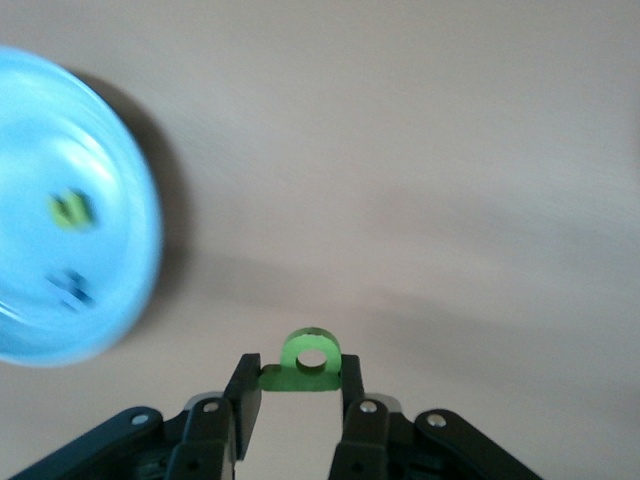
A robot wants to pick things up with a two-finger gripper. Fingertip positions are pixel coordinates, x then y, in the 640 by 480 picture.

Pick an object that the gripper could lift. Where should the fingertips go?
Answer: [[41, 233], [102, 185]]

